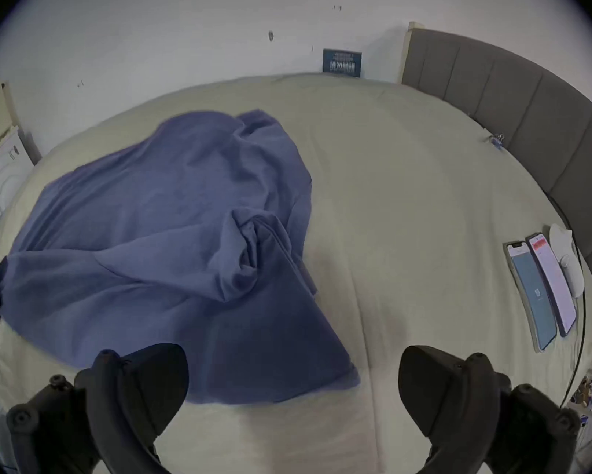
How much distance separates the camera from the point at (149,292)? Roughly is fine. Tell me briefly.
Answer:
17 cm or so.
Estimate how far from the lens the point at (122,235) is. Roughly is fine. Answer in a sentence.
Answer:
The depth is 17 cm.
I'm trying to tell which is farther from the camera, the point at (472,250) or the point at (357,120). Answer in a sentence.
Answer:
The point at (357,120) is the farther one.
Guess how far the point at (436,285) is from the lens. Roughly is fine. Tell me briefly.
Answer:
Close to 15 cm.
